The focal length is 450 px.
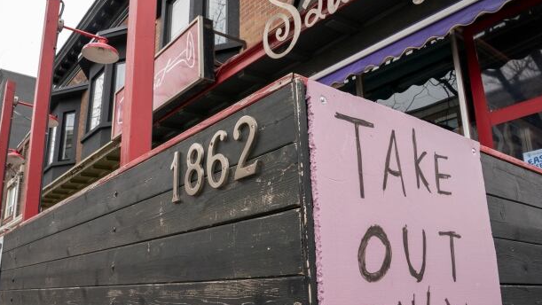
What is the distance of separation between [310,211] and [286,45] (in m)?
4.38

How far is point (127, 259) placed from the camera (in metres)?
2.03

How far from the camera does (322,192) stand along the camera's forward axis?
47.5 inches

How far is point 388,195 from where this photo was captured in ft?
4.62

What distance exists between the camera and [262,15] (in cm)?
697

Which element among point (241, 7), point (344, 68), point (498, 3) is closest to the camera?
point (498, 3)

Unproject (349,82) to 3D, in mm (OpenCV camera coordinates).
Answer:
(889, -797, 5258)

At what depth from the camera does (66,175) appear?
11388 millimetres

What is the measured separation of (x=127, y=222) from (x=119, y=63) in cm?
1109

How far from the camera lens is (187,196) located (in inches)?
64.9

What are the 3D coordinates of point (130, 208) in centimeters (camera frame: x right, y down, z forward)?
(-66, 26, 208)

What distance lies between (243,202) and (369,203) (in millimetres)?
374

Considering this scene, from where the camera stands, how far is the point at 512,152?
152 inches

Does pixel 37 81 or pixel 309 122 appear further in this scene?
pixel 37 81

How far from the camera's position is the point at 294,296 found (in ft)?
3.75

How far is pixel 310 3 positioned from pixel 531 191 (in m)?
3.33

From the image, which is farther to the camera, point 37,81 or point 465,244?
point 37,81

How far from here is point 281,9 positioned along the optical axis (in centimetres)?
634

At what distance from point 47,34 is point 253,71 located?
8.30 feet

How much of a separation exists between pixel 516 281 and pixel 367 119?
111cm

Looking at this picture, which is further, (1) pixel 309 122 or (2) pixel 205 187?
(2) pixel 205 187

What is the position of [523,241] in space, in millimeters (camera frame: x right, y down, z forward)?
(1125, 398, 2089)

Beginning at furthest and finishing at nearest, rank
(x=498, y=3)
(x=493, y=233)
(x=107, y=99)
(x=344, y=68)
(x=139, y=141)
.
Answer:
(x=107, y=99) > (x=344, y=68) > (x=498, y=3) > (x=139, y=141) > (x=493, y=233)
